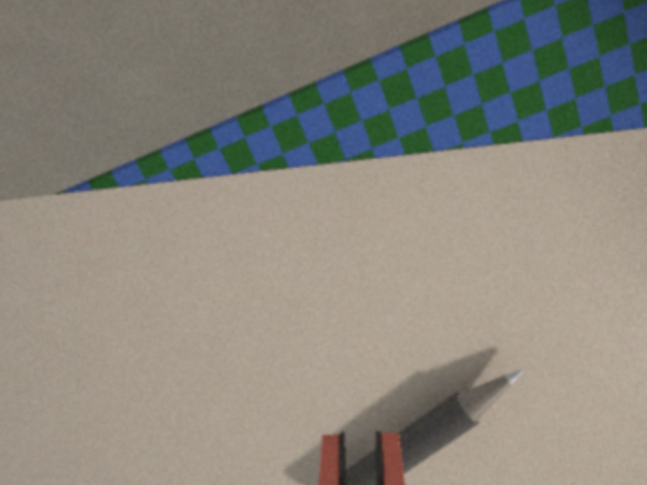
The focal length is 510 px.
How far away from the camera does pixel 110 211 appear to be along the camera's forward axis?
0.745 ft

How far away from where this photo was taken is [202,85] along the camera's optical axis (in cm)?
92.8

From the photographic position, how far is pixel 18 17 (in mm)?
913

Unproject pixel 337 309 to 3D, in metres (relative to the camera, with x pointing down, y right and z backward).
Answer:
(0.031, 0.007, -0.236)

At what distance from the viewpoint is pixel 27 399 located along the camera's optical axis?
261 millimetres

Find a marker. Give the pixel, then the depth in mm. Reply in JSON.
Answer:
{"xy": [429, 433], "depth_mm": 235}

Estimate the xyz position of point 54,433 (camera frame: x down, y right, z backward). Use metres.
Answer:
(0.099, -0.138, -0.267)

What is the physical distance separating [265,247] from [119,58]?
2.712ft

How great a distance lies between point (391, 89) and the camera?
8.08 inches

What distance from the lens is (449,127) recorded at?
0.683ft

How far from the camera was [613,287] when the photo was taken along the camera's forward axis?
0.737 feet

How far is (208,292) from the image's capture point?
237mm

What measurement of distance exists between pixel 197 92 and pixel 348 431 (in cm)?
79.8
